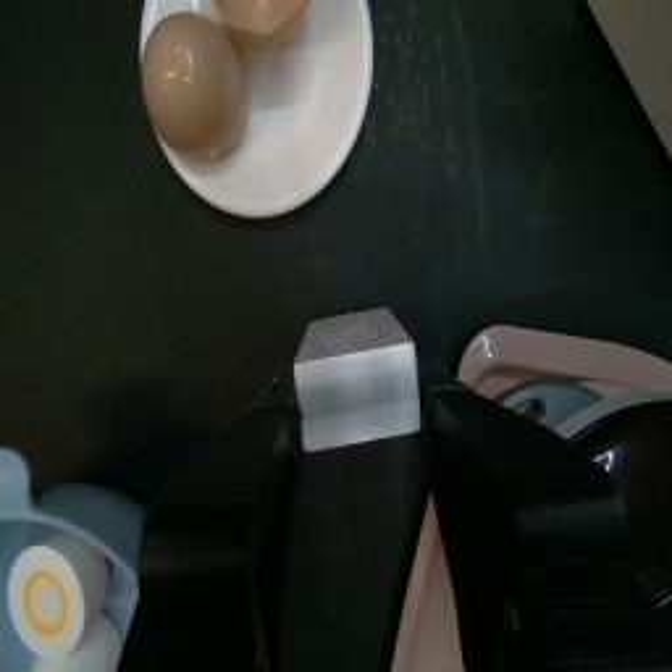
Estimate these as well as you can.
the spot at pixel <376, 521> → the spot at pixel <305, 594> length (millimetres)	47
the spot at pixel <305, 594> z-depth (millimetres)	211
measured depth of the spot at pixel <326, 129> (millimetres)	188
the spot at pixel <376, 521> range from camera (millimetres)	208
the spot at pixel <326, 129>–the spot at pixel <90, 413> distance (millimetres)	156
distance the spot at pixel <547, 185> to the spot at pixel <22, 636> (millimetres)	282
